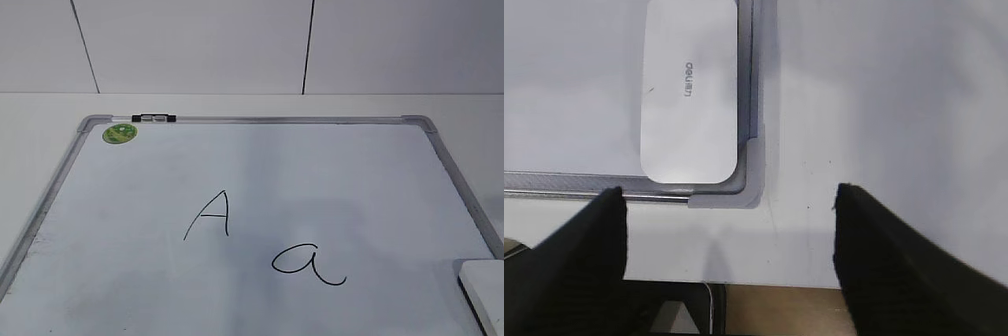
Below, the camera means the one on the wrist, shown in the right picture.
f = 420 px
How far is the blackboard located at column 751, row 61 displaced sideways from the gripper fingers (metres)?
0.020 metres to the right
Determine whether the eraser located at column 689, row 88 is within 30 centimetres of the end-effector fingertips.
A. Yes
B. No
A. Yes
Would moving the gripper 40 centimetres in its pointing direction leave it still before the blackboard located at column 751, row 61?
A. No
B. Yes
A. No
